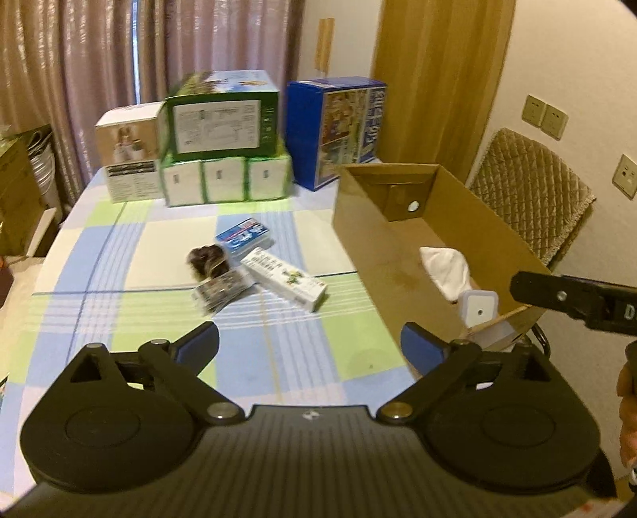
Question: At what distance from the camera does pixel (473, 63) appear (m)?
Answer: 0.708 m

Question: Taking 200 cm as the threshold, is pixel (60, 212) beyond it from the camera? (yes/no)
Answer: no

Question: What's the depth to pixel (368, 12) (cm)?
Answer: 62.4 cm

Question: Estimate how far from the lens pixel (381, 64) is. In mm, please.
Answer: 674 mm

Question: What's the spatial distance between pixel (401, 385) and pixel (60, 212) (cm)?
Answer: 176.8 cm

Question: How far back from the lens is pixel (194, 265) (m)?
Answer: 0.416 m

